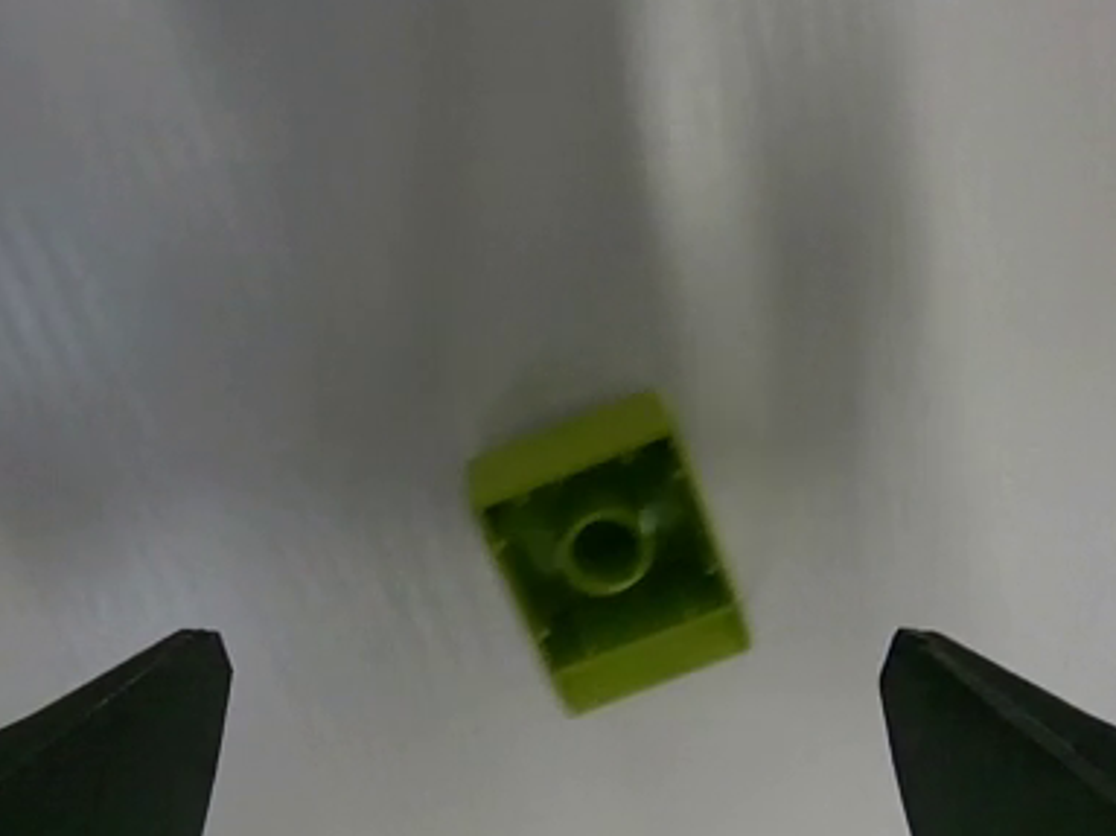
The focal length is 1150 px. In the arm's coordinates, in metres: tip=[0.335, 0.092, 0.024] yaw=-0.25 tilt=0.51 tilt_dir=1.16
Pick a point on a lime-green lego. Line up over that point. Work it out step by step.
Lime-green lego: at (592, 514)
Where the gripper would land: (539, 601)
Offset right in the picture ≈ 0.008 m
Offset up in the picture ≈ 0.014 m
Picture right, in the arm's axes = (cos(yaw), sin(yaw)) = (cos(-0.25), sin(-0.25)) = (0.969, -0.247)
Picture up, in the arm's axes = (-sin(yaw), cos(yaw)) = (0.247, 0.969)
Move = offset right * picture right + offset up * picture up = 0.008 * (0.969, -0.247) + 0.014 * (0.247, 0.969) = (0.011, 0.012) m
Target = tip + move = (0.335, 0.092) + (0.011, 0.012) = (0.346, 0.104) m
Length of the move = sqrt(0.011^2 + 0.012^2) = 0.016 m
Lined up before the move (within 0.02 m)? 0.016 < 0.02, so yes
